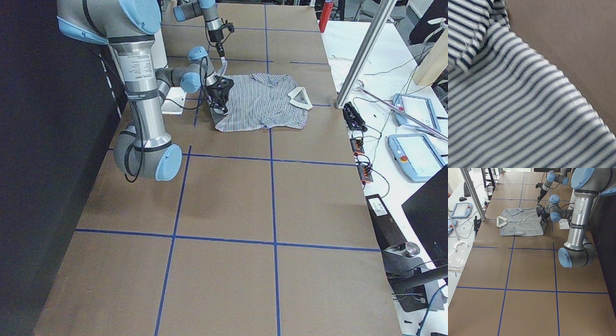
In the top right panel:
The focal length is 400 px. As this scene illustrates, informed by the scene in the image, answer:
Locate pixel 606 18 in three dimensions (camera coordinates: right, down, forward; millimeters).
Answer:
(57, -50, 297)

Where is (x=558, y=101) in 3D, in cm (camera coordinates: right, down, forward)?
(1.8, 1.2, 27.7)

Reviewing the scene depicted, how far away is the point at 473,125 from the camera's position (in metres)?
0.296

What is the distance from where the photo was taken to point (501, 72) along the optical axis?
300mm

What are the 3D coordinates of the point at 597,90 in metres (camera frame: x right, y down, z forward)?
(0.047, 0.005, 0.284)

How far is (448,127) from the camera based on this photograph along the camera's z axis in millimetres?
301

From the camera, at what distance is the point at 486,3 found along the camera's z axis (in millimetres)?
307

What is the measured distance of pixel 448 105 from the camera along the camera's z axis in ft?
1.004

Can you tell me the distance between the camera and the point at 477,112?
298 millimetres

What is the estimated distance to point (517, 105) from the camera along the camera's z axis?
0.955 ft

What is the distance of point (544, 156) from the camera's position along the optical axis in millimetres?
276

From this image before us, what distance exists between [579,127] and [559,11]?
9.6 centimetres

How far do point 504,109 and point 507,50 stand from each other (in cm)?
4.3

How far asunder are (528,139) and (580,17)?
0.329 ft

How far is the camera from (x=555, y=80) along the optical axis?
282 mm
